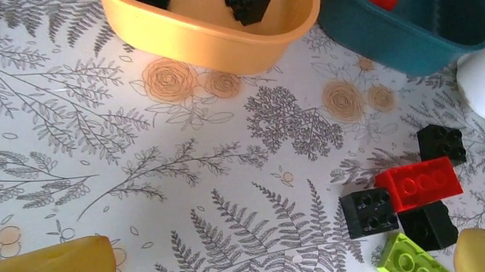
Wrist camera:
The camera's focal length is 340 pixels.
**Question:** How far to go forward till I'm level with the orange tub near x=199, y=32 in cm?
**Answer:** That'd be 15.1 cm.

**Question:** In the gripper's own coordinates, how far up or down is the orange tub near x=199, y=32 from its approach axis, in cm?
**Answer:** It's 3.0 cm up in the gripper's frame.

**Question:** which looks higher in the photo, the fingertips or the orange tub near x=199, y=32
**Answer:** The orange tub near x=199, y=32 is higher in the photo.

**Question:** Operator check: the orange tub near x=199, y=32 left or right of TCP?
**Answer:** That's left.

